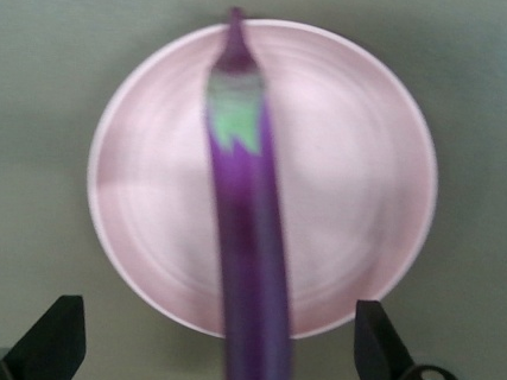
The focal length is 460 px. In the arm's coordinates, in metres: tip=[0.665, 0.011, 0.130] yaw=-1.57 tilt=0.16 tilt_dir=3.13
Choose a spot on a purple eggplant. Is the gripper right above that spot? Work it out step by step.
Purple eggplant: pixel (254, 286)
Where the gripper would land: (230, 232)
Offset right in the image ≈ 0.013 m
Offset up in the image ≈ -0.030 m
Image right, in the arm's axes = (cos(yaw), sin(yaw)) = (cos(-1.57), sin(-1.57)) = (0.001, -1.000)
Image up, in the arm's axes = (-sin(yaw), cos(yaw)) = (1.000, 0.001)
Move = offset right × image right + offset up × image up = 0.013 × (0.001, -1.000) + (-0.030) × (1.000, 0.001) = (-0.030, -0.013) m
New position = tip + move = (0.665, 0.011) + (-0.030, -0.013) = (0.635, -0.002) m
Distance to move = √((-0.030)² + (-0.013)²) = 0.033 m
Lined up (within 0.02 m)? 0.033 ≥ 0.02, so no
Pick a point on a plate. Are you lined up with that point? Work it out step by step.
Plate: pixel (355, 164)
Where the gripper would land: (230, 232)
Offset right in the image ≈ 0.075 m
Offset up in the image ≈ 0.024 m
Image right, in the arm's axes = (cos(yaw), sin(yaw)) = (cos(-1.57), sin(-1.57)) = (0.001, -1.000)
Image up, in the arm's axes = (-sin(yaw), cos(yaw)) = (1.000, 0.001)
Move = offset right × image right + offset up × image up = 0.075 × (0.001, -1.000) + 0.024 × (1.000, 0.001) = (0.024, -0.075) m
New position = tip + move = (0.665, 0.011) + (0.024, -0.075) = (0.689, -0.064) m
Distance to move = √(0.024² + (-0.075)²) = 0.079 m
Lined up (within 0.02 m)? 0.079 ≥ 0.02, so no
